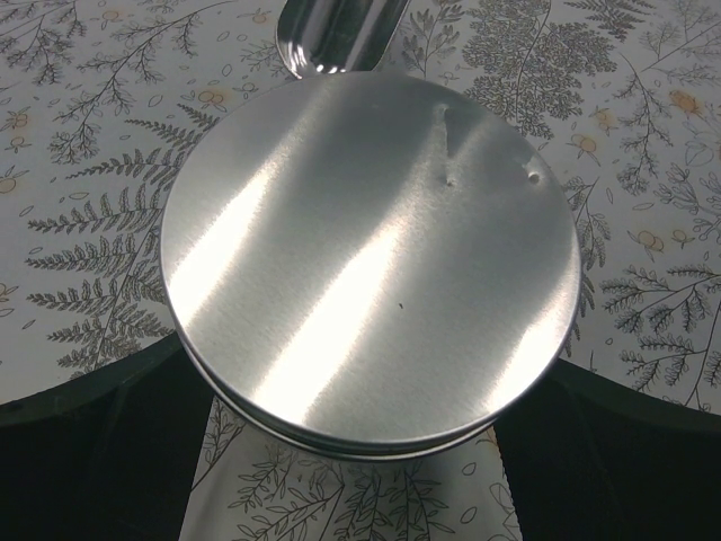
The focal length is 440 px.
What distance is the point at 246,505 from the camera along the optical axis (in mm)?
151

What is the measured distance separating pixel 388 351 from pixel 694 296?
0.690ft

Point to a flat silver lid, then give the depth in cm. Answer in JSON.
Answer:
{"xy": [372, 259], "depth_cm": 8.4}

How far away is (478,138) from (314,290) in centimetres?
5.2

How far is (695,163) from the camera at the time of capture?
10.17 inches

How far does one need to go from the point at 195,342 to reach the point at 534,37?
32.6 cm

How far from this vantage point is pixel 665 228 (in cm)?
23.2

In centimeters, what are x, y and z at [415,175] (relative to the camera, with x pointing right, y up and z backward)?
(1.3, 2.1, -9.3)

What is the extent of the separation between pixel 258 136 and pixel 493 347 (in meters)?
0.065

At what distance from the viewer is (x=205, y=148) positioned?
9.3cm

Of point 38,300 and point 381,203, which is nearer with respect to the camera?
point 381,203

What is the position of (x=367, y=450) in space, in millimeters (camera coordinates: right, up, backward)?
(3, -28, -72)

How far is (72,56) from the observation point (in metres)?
0.247

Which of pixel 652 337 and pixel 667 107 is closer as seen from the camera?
pixel 652 337

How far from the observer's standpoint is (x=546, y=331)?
0.080m

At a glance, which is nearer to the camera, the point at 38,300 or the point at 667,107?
the point at 38,300

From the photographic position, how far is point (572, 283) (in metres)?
0.085

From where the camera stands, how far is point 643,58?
0.305m
